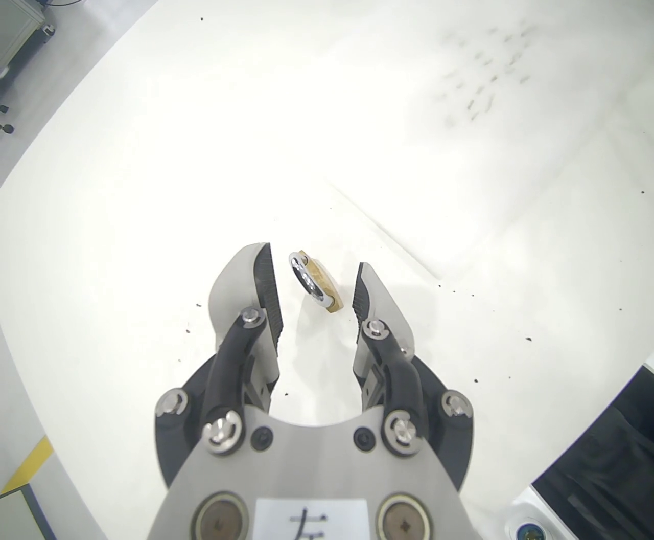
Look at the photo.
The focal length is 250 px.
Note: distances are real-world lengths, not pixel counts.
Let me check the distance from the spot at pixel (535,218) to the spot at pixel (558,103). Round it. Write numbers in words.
ten centimetres

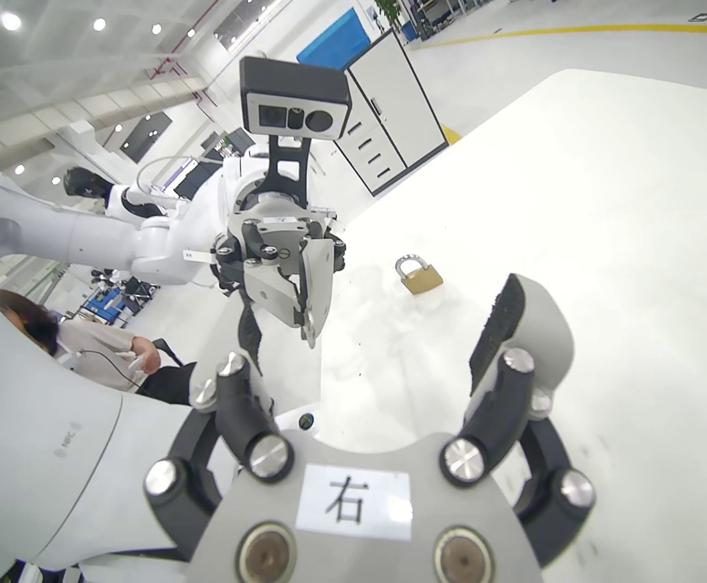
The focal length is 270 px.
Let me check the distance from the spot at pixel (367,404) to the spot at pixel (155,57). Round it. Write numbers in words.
seven hundred thirty centimetres

